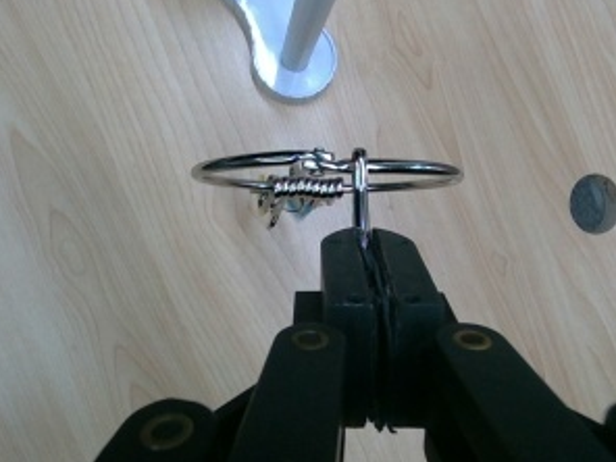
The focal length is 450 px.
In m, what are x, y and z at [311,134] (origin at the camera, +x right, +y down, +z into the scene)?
(0.002, -0.069, 0.323)

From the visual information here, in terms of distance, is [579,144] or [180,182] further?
[579,144]

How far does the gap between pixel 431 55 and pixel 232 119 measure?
0.515ft

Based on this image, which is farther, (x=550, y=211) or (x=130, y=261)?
(x=550, y=211)

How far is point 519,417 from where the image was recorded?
5.3cm

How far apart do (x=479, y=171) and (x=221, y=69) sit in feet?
0.67

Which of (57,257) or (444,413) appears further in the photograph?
(57,257)

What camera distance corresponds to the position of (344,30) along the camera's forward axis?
0.33 meters

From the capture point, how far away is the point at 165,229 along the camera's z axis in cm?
30.7

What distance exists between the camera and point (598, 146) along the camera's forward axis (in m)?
0.36

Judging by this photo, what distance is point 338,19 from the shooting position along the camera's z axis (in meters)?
0.33

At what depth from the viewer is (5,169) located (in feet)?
0.96

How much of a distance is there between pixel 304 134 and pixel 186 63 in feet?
0.30

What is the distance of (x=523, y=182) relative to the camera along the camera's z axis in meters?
0.35

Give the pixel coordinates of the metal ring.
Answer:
[329,175]

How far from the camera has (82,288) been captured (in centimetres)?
29.9

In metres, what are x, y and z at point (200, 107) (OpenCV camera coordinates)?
(-0.073, -0.084, 0.311)

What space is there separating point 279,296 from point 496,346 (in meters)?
0.26
